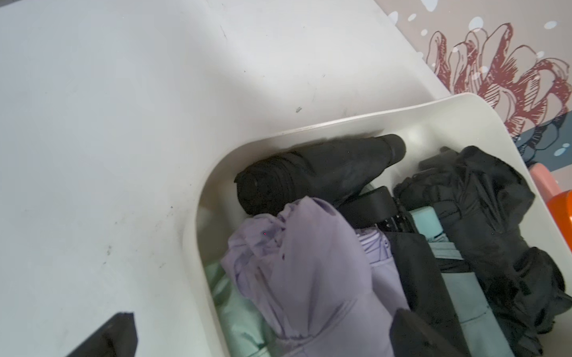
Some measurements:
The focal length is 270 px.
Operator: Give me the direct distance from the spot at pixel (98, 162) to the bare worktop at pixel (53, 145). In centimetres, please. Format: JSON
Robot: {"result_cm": 2.9}
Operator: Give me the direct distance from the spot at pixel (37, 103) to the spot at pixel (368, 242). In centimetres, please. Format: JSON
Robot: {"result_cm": 24.6}
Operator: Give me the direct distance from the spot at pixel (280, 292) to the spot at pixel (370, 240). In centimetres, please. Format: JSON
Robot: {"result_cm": 8.8}
